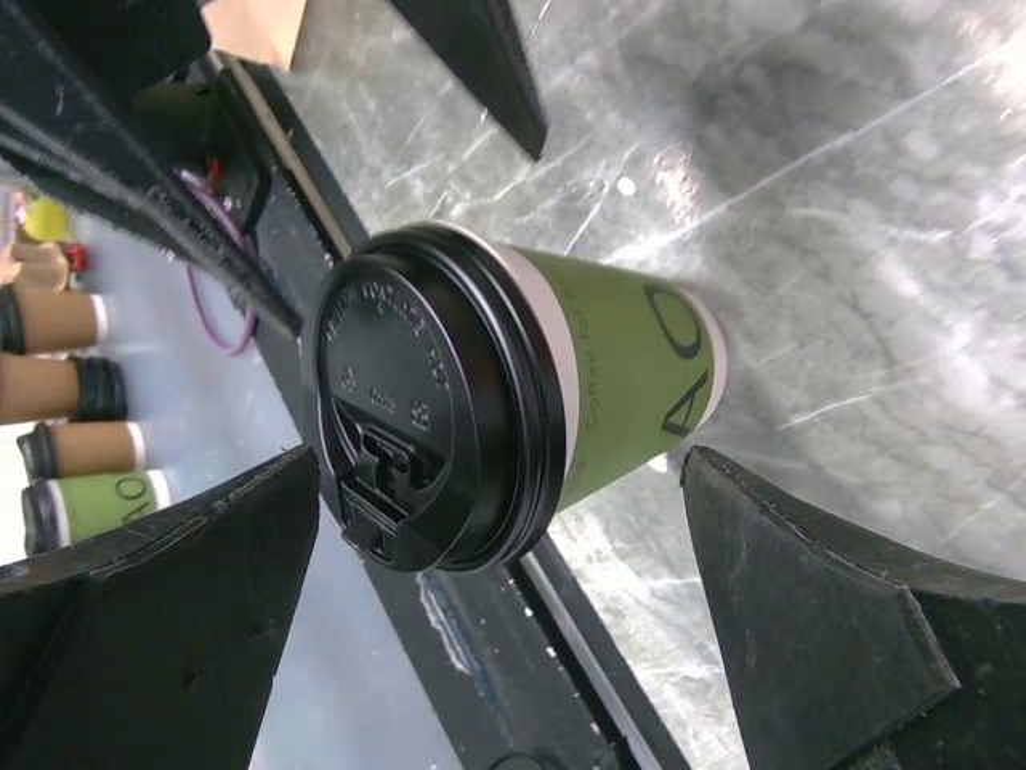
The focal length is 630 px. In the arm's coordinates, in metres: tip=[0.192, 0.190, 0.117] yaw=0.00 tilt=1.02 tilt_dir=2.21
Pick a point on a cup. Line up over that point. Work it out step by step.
Cup: at (489, 380)
Going straight down, the gripper lands at: (502, 459)
Gap right in the image ≈ 0.010 m, ignoring height (the point only appears left of the landing spot because of the viewpoint)
Gap up in the image ≈ 0.020 m
Image right, in the arm's axes = (cos(yaw), sin(yaw)) = (cos(0.00), sin(0.00)) = (1.000, 0.000)
Image up, in the arm's axes = (-sin(yaw), cos(yaw)) = (0.000, 1.000)
Move = gap right × image right + gap up × image up = 0.010 × (1.000, 0.000) + 0.020 × (0.000, 1.000) = (0.010, 0.020) m
Goal = tip + move = (0.192, 0.190) + (0.010, 0.020) = (0.202, 0.210) m
Distance to move = √(0.010² + 0.020²) = 0.022 m
Lined up before moving (within 0.02 m)? 0.022 ≥ 0.02, so no
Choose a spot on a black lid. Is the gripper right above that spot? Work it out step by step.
Black lid: at (436, 401)
Going straight down, the gripper lands at: (502, 459)
Gap right in the image ≈ -0.003 m
Gap up in the image ≈ 0.015 m
Image right, in the arm's axes = (cos(yaw), sin(yaw)) = (cos(0.00), sin(0.00)) = (1.000, 0.000)
Image up, in the arm's axes = (-sin(yaw), cos(yaw)) = (0.000, 1.000)
Move = gap right × image right + gap up × image up = -0.003 × (1.000, 0.000) + 0.015 × (0.000, 1.000) = (-0.003, 0.015) m
Goal = tip + move = (0.192, 0.190) + (-0.003, 0.015) = (0.189, 0.205) m
Distance to move = √((-0.003)² + 0.015²) = 0.015 m
Lined up (within 0.02 m)? 0.015 < 0.02, so yes
